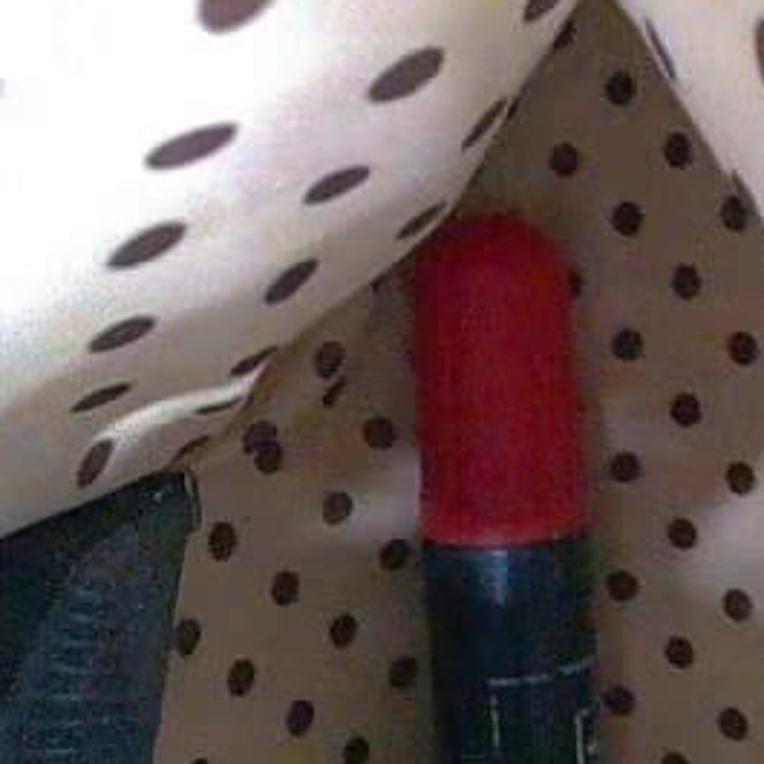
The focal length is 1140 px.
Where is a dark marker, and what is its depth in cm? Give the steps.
Pixel: (508, 661)
Opposite edges: (432, 658), (593, 650)
Size in pixels = sqrt((593 - 432)^2 + (658 - 650)^2) = 161 px
Real size ≈ 1.7 cm
Distance from the camera = focal length * real size / size in pixels = 1140 * 1.7 / 161 = 12.0 cm
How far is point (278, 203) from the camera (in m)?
0.073
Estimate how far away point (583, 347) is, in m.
0.131
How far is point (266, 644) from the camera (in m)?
0.125
